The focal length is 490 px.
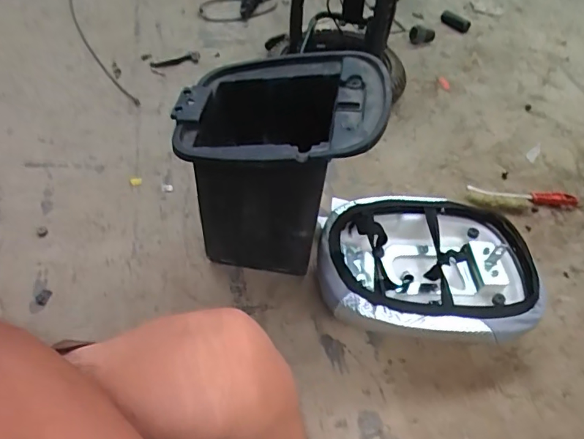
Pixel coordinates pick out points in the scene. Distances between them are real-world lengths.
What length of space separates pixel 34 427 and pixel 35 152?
0.881m

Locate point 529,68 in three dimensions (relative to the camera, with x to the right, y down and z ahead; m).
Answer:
(0.656, -0.417, 1.343)

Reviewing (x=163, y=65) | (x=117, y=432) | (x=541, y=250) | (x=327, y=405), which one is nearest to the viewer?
(x=117, y=432)

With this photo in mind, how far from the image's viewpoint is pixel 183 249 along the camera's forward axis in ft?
2.902

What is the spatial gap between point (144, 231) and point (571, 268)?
0.816m

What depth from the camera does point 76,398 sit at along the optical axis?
29.2 cm

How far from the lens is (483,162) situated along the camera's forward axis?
1.089 m

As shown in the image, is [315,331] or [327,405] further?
[315,331]

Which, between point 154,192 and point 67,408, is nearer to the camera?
point 67,408

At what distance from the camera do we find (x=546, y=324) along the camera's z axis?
32.88 inches

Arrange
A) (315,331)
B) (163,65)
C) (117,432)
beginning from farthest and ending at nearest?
(163,65)
(315,331)
(117,432)

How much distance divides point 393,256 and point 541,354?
0.286m

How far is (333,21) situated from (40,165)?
0.795m

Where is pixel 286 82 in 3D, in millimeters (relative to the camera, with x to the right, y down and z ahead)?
(-8, -207, 735)

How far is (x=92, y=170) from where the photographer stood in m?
1.013

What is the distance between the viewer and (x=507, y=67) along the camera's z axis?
1.329m

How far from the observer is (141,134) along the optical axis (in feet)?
3.422

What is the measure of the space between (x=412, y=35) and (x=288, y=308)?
2.883 feet

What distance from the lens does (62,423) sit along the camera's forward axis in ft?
0.903

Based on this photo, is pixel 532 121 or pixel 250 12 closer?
pixel 532 121

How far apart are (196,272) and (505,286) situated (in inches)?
20.89

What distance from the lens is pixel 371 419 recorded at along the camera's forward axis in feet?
2.407

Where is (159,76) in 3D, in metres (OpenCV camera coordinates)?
(-0.308, -0.331, 1.129)
